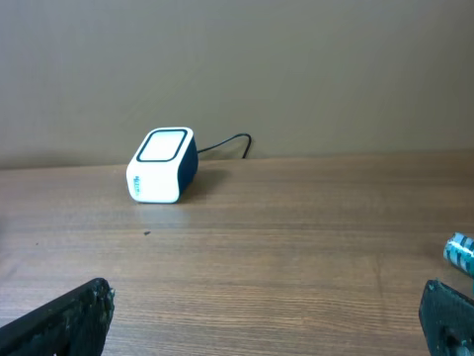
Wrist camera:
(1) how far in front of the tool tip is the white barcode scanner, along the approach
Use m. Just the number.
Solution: 0.383
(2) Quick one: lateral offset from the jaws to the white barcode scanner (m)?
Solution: left 0.161
